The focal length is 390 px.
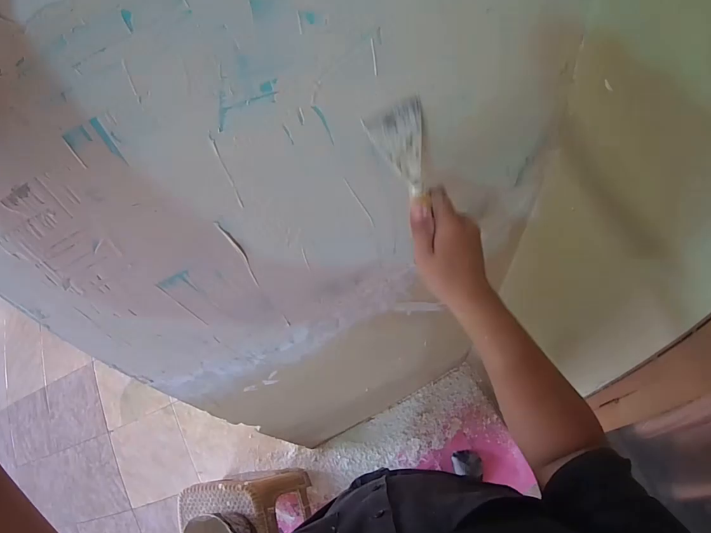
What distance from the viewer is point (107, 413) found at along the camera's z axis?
1551 millimetres

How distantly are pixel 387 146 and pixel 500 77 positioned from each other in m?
0.155

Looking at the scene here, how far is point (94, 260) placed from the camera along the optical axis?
10.47 inches

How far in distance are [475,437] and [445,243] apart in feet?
4.205

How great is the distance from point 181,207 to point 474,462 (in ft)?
4.547

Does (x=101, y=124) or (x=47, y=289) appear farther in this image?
(x=47, y=289)

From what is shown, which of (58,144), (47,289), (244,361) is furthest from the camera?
(244,361)

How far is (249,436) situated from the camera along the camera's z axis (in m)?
1.491

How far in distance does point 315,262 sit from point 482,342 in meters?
0.200

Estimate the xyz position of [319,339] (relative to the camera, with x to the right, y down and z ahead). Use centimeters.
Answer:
(-5.5, 11.5, 60.3)

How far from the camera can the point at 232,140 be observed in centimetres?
25.9

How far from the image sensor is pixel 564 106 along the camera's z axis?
466 mm

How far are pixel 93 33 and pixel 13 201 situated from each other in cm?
12.9

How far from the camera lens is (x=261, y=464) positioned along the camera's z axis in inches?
55.84

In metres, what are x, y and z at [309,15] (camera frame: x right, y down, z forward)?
(-0.028, -0.163, 0.214)

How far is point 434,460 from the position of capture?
134.0cm

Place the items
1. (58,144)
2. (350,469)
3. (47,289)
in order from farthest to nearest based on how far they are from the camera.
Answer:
(350,469) > (47,289) > (58,144)

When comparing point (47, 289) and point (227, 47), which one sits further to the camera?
point (47, 289)

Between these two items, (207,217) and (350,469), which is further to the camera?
(350,469)

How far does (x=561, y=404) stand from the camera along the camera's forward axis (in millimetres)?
344

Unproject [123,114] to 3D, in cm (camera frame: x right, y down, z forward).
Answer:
(-14.4, -9.3, 19.7)

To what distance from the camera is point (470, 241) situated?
1.289ft

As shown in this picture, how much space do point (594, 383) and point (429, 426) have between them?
2.614 ft
